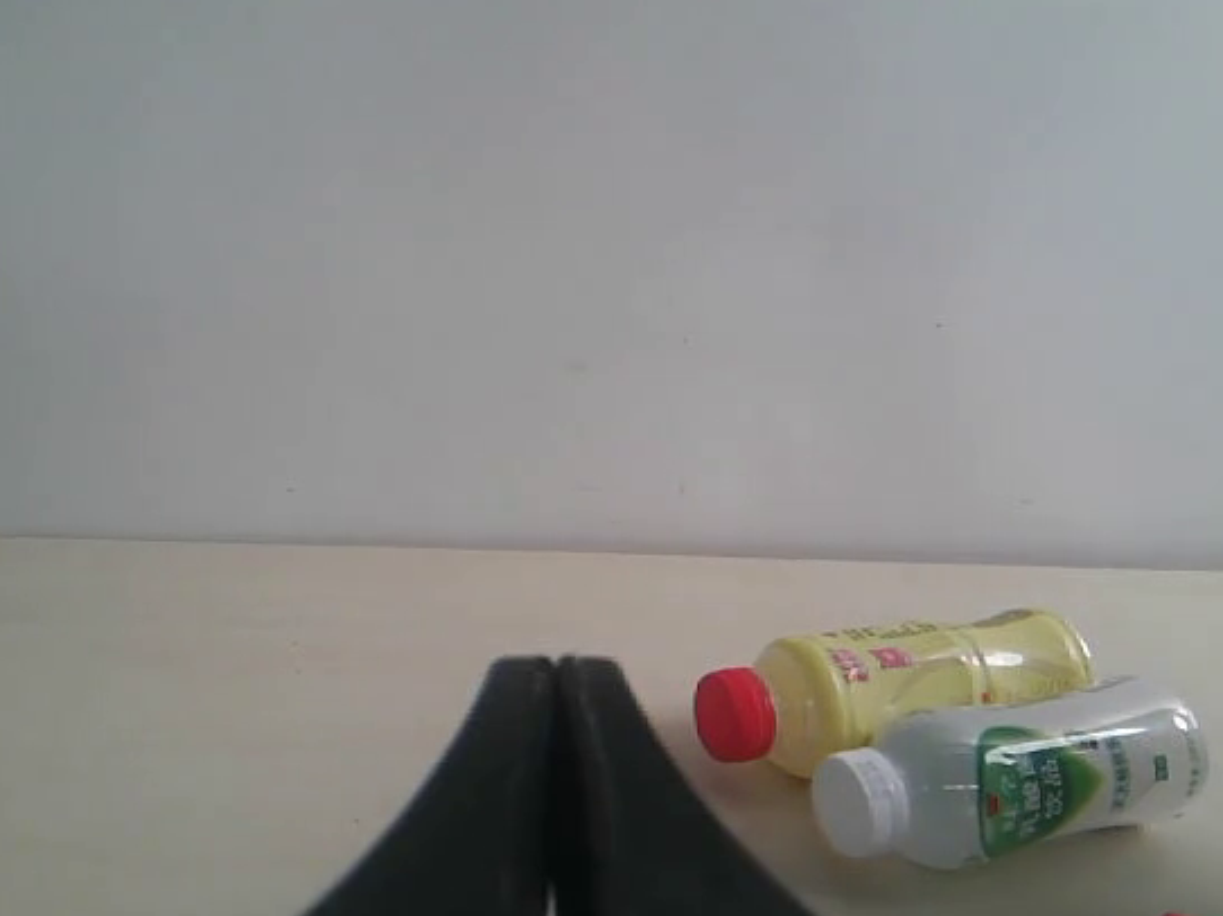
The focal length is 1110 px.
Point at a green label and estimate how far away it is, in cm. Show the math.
Pixel: (1036, 777)
Edge pixels: (1040, 734), (1040, 838)
Size in the image = 838 - 734 = 104 px
Real size: about 4.1 cm
Distance from the camera = focal length * real size / size in the image = 1110 * 4.1 / 104 = 43.8 cm
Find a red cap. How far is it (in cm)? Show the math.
Pixel: (734, 718)
Edge pixels: (735, 668), (735, 761)
Size in the image = 761 - 668 = 93 px
Real size: about 4.0 cm
Distance from the camera = focal length * real size / size in the image = 1110 * 4.0 / 93 = 47.7 cm
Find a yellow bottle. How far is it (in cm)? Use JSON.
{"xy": [820, 696], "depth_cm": 48.8}
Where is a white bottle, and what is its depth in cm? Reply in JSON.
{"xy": [960, 786], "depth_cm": 43.6}
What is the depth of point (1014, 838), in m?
0.445
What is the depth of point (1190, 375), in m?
0.764
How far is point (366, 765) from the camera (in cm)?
49.3
